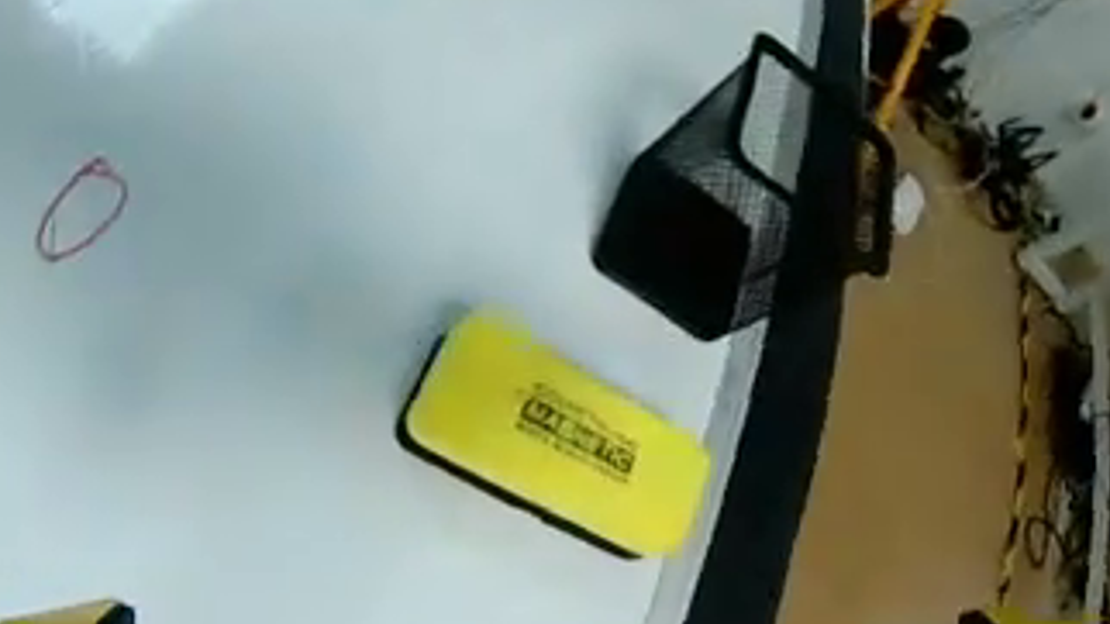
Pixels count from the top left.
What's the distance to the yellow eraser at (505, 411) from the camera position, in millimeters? 238 mm.
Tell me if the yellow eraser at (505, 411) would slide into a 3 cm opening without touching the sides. Nope.
